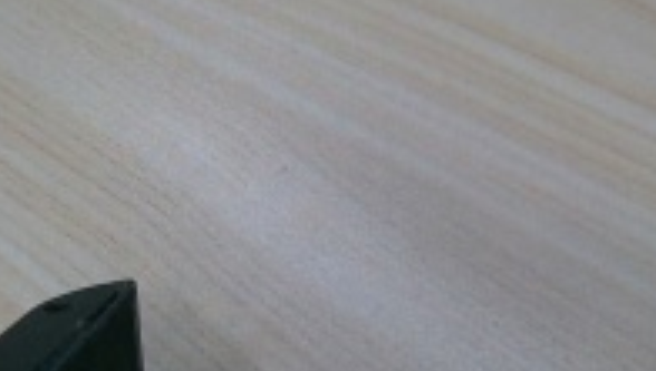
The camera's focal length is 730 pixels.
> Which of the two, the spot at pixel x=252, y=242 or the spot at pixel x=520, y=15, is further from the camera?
the spot at pixel x=520, y=15
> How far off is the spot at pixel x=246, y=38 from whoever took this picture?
approximately 5.6 inches
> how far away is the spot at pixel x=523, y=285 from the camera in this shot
approximately 4.3 inches
